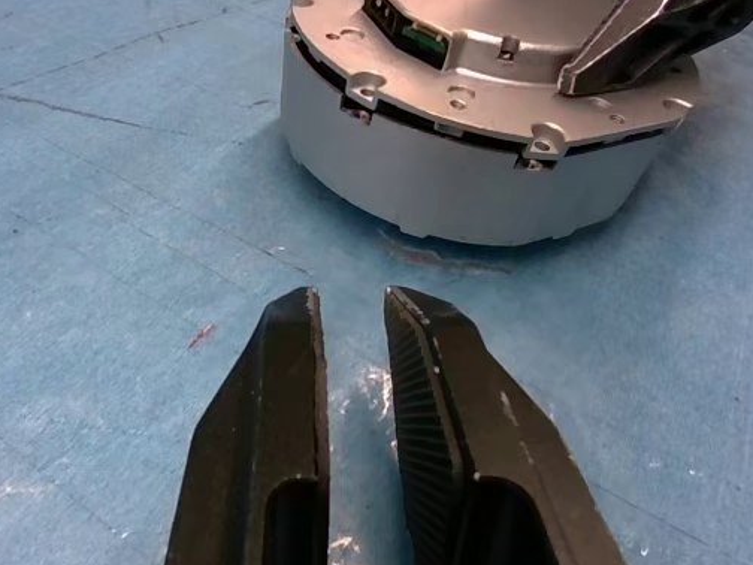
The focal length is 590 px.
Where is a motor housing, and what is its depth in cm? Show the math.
Pixel: (451, 178)
Edges: (284, 80), (691, 107)
Span in the image = sqrt((691 - 284)^2 + (107 - 80)^2) = 408 px
Physical span ≈ 8.8 cm
Depth = focal length * physical span / span in the image = 590 * 8.8 / 408 = 12.7 cm
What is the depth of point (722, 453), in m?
0.107
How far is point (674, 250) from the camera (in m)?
0.146
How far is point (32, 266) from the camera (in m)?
0.128
